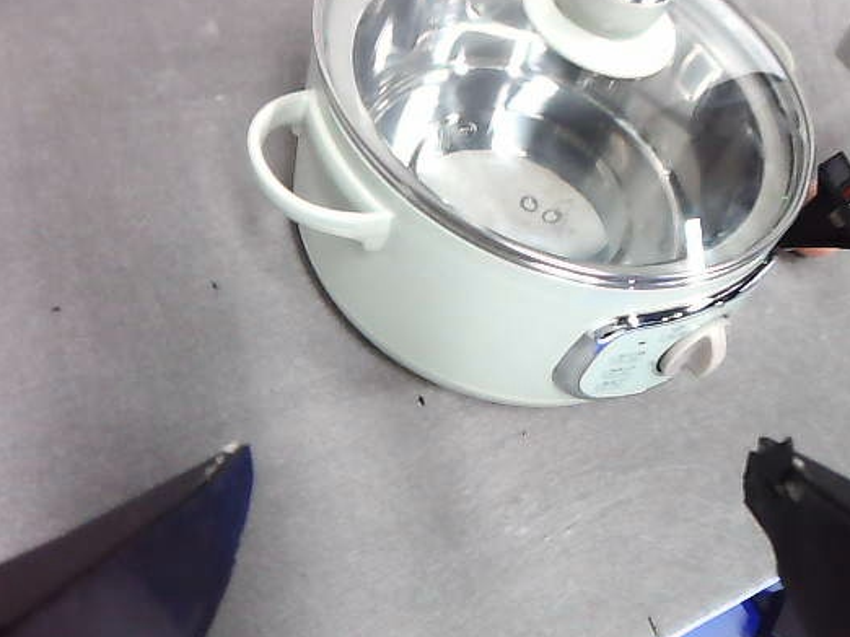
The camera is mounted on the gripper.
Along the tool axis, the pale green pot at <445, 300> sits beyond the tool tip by 17.7 centimeters.
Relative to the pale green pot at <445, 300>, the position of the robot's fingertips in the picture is lower.
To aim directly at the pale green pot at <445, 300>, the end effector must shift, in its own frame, down.
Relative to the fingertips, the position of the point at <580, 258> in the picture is higher.
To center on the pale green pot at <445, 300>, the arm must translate left.
